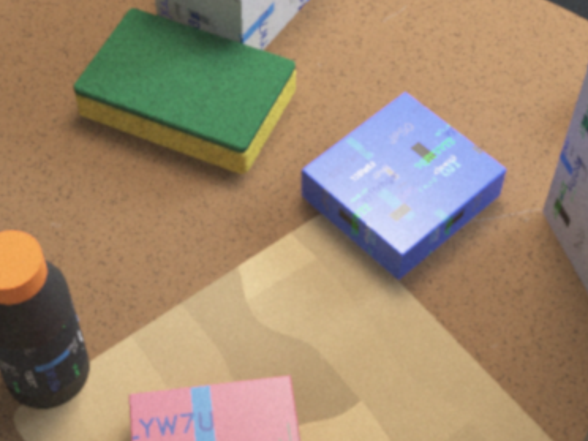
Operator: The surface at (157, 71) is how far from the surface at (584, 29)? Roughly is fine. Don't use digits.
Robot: Twenty-seven centimetres.
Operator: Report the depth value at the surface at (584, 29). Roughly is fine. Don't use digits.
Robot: Seventy-two centimetres.
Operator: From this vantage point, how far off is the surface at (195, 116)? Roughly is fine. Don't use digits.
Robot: Sixty-five centimetres.
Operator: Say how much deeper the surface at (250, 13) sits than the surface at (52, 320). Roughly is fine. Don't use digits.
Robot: Fifteen centimetres.
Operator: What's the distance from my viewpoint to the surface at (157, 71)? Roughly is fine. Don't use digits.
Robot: Sixty-seven centimetres.
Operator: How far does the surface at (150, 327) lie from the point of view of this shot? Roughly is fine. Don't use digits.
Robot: Sixty centimetres.
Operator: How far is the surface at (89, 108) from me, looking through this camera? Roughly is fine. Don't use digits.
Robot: Sixty-seven centimetres.
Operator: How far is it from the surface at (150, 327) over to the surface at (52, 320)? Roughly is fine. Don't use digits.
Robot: Nine centimetres.
